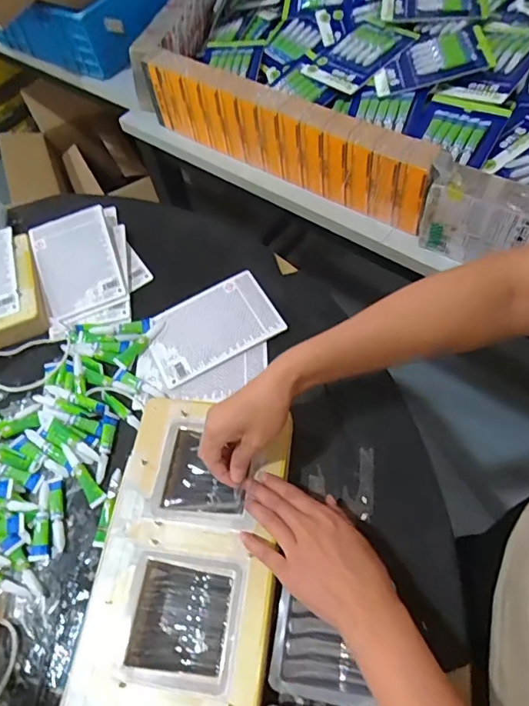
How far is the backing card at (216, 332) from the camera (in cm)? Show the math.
Edges: (147, 377), (277, 310)
Physical size: about 19.3 cm
Size in pixels = sqrt((277 - 147)^2 + (377 - 310)^2) = 146 px
Focal length: about 480 px
Distance from the camera = focal length * physical size / size in pixels = 480 * 19.3 / 146 = 63.5 cm
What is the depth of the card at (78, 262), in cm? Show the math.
Edges: (64, 216), (94, 309)
Physical size: about 14.2 cm
Size in pixels = sqrt((94 - 64)^2 + (309 - 216)^2) = 98 px
Distance from the camera = focal length * physical size / size in pixels = 480 * 14.2 / 98 = 69.6 cm
